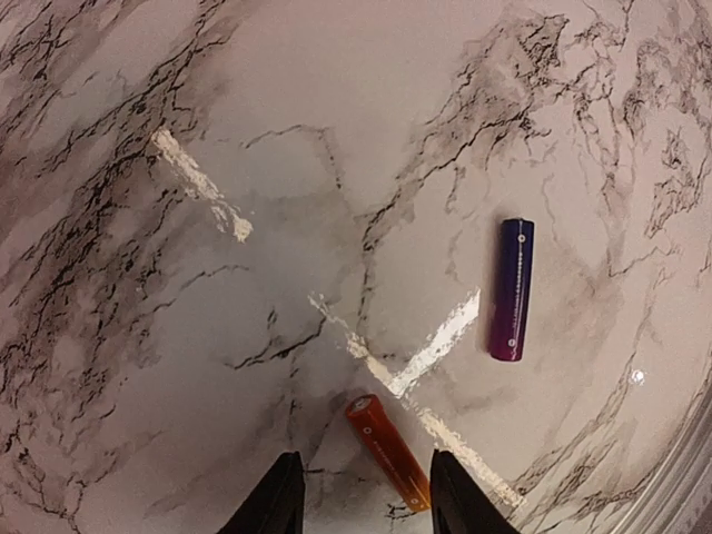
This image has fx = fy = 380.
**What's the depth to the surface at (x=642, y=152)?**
5 inches.

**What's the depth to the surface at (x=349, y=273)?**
4 inches.

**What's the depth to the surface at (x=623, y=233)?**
5 inches.

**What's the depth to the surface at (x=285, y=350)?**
4 inches.

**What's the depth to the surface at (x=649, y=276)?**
5 inches.

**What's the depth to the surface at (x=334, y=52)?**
4 inches.

